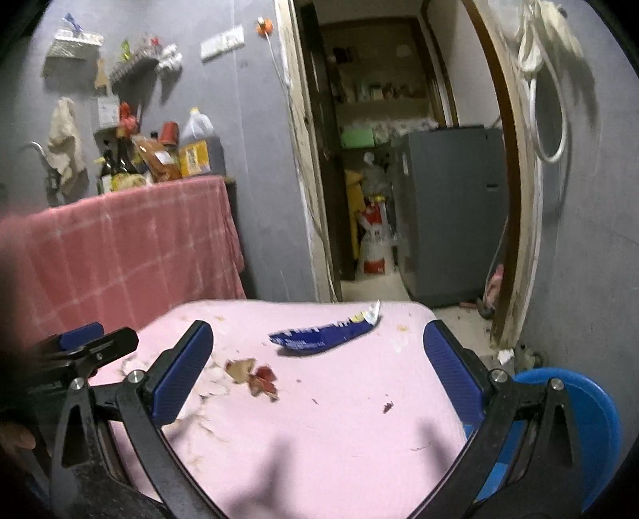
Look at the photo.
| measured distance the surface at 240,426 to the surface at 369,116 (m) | 1.972 |
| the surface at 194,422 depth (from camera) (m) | 0.160 |
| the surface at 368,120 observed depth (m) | 1.659 |
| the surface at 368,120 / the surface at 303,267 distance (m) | 1.471 |
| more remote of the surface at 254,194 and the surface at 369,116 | surface at 369,116 |
